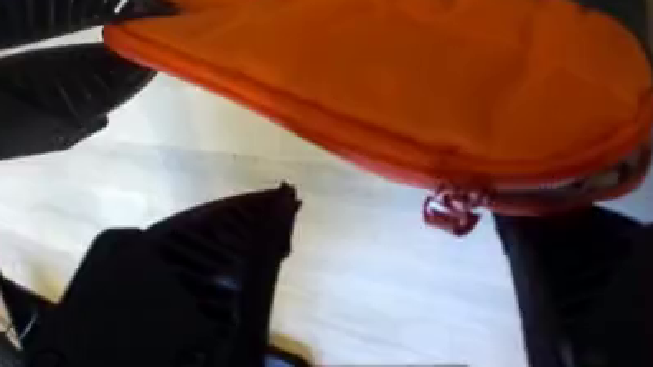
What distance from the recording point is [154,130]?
18.10 inches

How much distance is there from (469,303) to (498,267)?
32 mm

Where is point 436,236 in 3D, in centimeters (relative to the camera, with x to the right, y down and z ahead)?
(5.6, 2.7, 30.7)

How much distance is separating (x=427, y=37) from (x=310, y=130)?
0.063 meters

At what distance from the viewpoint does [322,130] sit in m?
0.175

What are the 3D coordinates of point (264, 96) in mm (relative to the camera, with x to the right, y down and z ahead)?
(-19, -27, 185)

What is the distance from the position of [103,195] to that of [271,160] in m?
0.248

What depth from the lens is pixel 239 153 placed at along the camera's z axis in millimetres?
398

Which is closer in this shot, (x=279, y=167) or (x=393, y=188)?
(x=393, y=188)

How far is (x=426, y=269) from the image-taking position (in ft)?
1.053

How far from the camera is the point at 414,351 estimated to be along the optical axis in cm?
35.3

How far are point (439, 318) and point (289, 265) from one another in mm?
118

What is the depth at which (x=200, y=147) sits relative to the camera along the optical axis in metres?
0.426

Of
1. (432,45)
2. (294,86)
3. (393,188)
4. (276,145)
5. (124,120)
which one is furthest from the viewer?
(124,120)

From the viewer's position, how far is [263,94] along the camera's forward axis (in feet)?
0.608

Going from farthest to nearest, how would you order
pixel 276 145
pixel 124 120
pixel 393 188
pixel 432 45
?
pixel 124 120 → pixel 276 145 → pixel 393 188 → pixel 432 45

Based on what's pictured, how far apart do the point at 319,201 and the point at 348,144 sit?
6.98 inches

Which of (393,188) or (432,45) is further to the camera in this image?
(393,188)

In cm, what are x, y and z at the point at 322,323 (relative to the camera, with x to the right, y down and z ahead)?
(-0.2, 9.2, 40.7)

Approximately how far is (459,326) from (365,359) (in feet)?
0.297

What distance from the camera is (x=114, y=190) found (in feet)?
1.784

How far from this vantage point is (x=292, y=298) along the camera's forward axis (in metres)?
0.419

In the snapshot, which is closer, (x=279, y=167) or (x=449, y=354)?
(x=449, y=354)
